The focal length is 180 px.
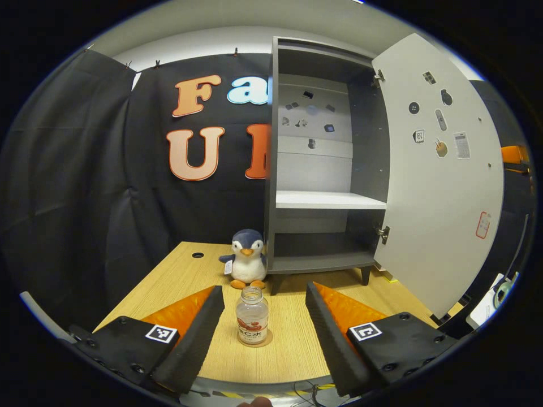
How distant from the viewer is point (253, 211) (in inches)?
38.01

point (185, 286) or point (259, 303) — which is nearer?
point (259, 303)

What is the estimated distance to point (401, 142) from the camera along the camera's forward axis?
1.280 ft

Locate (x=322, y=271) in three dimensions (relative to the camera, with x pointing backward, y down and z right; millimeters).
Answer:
(-487, 226, 154)

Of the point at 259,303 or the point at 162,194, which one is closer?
the point at 259,303

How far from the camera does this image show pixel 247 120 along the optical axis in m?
0.864

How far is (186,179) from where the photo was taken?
36.07 inches

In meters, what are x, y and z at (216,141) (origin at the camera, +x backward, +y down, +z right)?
(-0.878, -0.375, -0.286)

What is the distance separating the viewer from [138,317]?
1.030ft

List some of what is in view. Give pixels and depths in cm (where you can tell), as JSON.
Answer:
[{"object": "wooden table", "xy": [291, 350]}, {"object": "round coaster", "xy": [267, 340], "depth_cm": 32.3}, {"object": "plush penguin", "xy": [246, 258], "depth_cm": 57.4}, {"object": "grey cabinet", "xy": [322, 169], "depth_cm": 75.4}, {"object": "clear bottle", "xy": [252, 315]}]

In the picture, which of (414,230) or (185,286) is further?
(185,286)

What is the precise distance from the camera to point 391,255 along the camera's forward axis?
428mm

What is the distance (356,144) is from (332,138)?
0.378 feet

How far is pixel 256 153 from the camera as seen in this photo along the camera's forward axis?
2.911 feet

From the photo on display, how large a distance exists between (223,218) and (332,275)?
0.652 m

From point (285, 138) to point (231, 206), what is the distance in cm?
49.2

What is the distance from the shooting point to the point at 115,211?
2.340 feet

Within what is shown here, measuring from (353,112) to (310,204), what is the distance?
58.4cm
